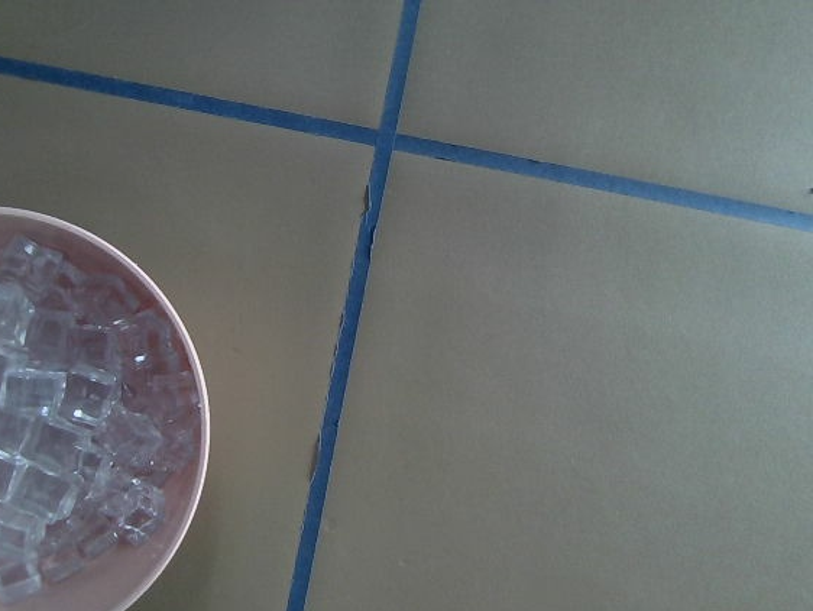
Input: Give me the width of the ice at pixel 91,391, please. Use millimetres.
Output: 24 mm
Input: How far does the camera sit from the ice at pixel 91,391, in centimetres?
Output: 33.9 cm
